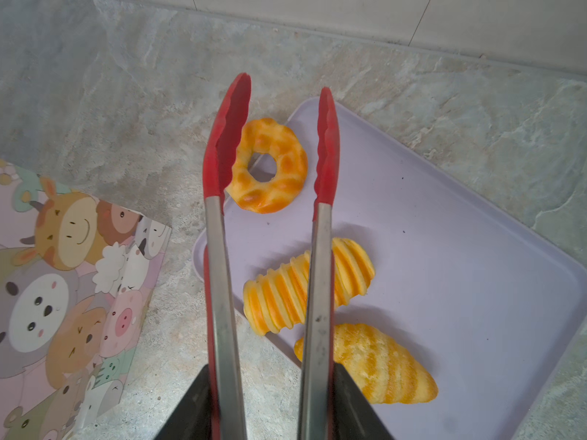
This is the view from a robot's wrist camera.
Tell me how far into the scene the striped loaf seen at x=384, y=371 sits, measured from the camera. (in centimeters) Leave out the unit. 23.2
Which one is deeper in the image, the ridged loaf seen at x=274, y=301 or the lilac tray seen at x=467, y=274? lilac tray
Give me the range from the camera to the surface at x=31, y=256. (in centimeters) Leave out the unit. 14.7
